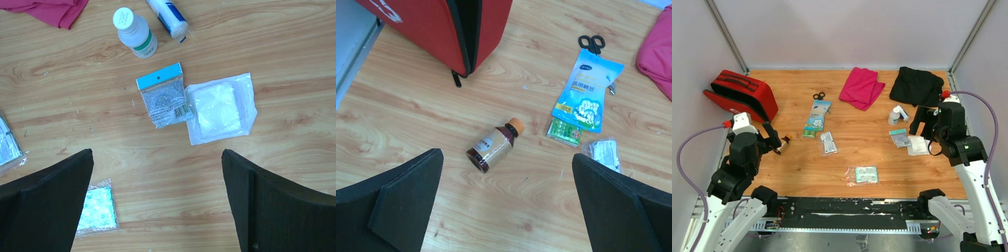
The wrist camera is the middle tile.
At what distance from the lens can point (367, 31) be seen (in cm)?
45.4

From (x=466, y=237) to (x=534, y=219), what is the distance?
0.362 feet

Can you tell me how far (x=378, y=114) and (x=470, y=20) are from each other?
0.220 metres

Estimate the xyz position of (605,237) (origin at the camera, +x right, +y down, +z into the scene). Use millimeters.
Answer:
(45, 49, 98)

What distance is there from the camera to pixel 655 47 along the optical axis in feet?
1.614

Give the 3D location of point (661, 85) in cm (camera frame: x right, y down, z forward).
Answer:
(34.1, -8.7, 48.1)

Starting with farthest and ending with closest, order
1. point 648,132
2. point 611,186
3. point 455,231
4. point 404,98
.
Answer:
point 648,132 > point 404,98 > point 455,231 > point 611,186

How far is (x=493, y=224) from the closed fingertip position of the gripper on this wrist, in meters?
0.240

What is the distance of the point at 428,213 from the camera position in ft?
0.422

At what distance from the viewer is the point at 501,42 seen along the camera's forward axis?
0.458 meters

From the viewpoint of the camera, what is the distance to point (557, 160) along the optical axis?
398 millimetres

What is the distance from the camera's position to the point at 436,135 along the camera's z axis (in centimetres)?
37.8

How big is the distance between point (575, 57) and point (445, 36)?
0.303m

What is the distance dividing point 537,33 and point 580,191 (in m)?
0.422

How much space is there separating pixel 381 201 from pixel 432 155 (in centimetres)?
5.5

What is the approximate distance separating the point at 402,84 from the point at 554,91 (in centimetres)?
28.0

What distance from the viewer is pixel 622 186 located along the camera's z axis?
8.8 cm

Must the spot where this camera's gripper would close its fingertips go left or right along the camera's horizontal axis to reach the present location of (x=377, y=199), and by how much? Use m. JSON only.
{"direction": "left", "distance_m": 0.046}

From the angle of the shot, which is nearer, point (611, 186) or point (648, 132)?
point (611, 186)

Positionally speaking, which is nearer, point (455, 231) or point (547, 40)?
point (455, 231)

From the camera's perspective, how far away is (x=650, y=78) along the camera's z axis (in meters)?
0.495

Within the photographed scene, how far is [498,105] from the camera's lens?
0.414 meters

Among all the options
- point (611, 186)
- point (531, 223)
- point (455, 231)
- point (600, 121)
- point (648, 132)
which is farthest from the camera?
point (648, 132)

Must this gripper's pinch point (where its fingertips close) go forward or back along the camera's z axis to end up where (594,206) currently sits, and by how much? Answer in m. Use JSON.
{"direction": "back", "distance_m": 0.039}

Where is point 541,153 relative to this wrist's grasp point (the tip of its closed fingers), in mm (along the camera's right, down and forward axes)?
(66, 28, 249)

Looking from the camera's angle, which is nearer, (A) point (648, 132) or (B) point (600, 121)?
(B) point (600, 121)

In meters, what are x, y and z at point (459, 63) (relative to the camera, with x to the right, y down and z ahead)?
(-0.064, -0.091, 0.330)
